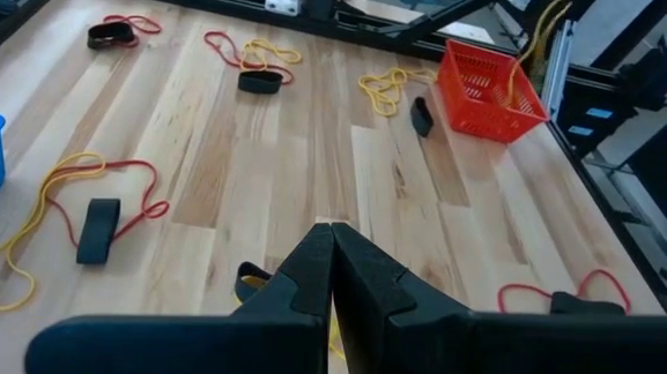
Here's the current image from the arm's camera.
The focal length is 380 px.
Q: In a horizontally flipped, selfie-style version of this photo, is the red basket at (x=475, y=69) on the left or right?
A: Left
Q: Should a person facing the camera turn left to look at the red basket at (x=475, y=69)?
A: Yes
